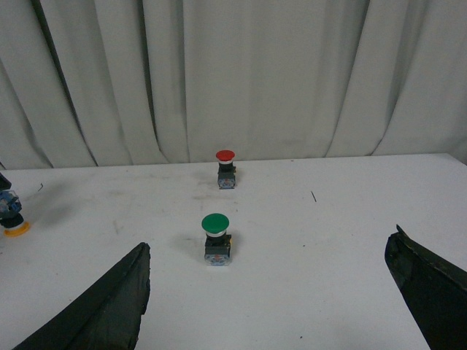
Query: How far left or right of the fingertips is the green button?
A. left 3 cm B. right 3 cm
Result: A. left 3 cm
